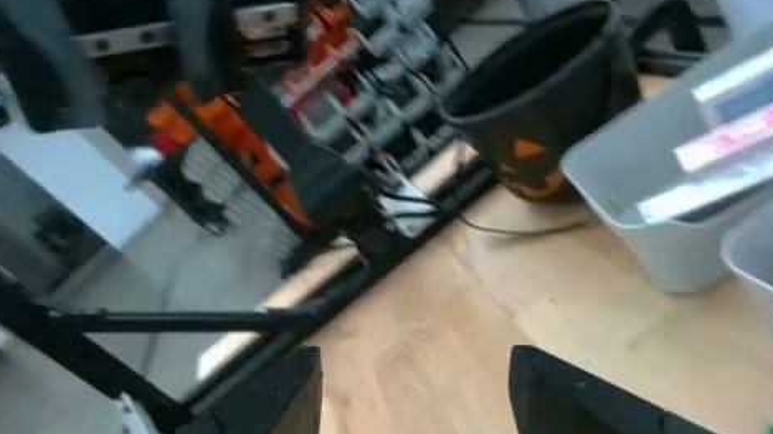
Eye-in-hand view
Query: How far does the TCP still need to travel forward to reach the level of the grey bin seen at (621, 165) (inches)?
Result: Roughly 13.8 inches ahead of the tips.
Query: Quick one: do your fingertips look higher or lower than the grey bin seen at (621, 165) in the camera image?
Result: The fingertips are lower in the camera image.
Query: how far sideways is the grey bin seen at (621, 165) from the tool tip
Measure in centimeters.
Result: Looks like 20.4 centimeters right.
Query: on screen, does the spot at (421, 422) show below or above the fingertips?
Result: In the image, the spot at (421, 422) is below the fingertips.
